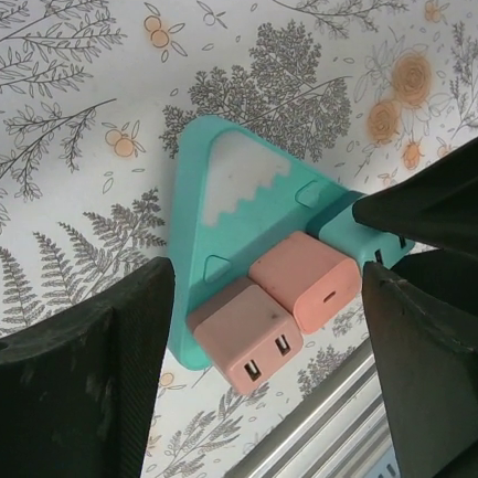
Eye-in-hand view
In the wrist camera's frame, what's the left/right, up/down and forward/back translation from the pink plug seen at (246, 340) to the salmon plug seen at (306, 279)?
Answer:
Right by 0.029 meters, then up by 0.025 meters, then forward by 0.015 meters.
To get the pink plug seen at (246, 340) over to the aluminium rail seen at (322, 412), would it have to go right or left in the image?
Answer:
Right.
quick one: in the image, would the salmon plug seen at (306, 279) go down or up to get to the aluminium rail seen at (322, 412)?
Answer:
Down.
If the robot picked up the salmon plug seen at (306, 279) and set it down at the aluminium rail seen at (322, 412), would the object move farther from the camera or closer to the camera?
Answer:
Farther.
